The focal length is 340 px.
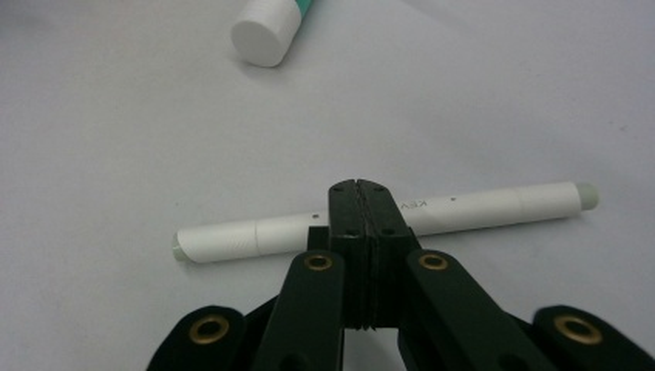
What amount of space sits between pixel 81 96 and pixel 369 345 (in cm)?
16.5

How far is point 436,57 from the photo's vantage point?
165 mm

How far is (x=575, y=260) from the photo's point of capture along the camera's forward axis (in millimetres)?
116

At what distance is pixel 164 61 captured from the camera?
0.546ft

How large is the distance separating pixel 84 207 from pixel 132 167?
0.074ft

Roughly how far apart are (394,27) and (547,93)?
81 millimetres

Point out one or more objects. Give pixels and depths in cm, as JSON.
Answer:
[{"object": "white marker", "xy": [481, 209], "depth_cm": 11.7}]

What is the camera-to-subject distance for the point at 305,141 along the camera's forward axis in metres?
0.14

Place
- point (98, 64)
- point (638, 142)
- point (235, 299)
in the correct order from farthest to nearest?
point (98, 64) > point (638, 142) > point (235, 299)

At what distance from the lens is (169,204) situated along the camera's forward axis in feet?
0.42

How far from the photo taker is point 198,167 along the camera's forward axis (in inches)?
5.34

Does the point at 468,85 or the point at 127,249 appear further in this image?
the point at 468,85

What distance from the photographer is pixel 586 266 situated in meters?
0.12

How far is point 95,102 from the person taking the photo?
0.504ft

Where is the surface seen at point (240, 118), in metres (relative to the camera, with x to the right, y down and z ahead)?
(-0.038, -0.029, 0.148)

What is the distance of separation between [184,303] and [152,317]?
0.035 ft

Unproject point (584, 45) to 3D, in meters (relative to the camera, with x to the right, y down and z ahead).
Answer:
(0.131, -0.071, 0.169)

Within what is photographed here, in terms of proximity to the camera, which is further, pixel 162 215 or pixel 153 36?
pixel 153 36
